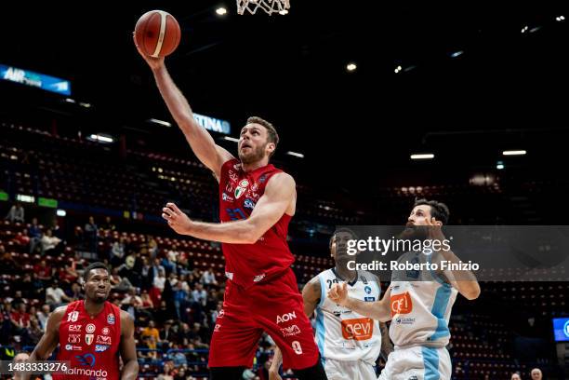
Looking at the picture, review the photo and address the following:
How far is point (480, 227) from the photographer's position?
26.8 meters

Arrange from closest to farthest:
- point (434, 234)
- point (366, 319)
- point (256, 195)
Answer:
point (256, 195) → point (434, 234) → point (366, 319)

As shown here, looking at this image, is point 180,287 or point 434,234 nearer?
point 434,234

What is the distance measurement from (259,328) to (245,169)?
99cm

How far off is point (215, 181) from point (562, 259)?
1245 cm

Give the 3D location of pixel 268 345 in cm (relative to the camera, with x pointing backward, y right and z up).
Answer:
(-1672, -37, -353)

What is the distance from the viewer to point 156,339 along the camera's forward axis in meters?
14.6

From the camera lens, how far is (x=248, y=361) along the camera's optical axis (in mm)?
4414

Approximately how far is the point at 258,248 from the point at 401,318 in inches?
53.8

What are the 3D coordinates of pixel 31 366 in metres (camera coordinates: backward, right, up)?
(-5.59, -1.93, -1.34)

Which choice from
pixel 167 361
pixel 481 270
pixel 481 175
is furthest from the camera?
pixel 481 175

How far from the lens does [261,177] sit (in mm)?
4512

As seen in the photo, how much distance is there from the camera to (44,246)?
649 inches

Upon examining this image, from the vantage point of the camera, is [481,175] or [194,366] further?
[481,175]

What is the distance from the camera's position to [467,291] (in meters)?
4.91

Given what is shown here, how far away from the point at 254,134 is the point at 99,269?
2.15m

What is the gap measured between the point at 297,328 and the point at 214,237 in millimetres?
911

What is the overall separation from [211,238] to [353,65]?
20.1 meters

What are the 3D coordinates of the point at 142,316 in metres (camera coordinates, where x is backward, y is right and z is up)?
(-15.50, -3.00, -2.66)

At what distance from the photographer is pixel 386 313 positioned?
5.53m

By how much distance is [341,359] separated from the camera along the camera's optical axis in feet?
21.3

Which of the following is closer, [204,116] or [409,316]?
[409,316]

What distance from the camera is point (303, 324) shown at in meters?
4.39
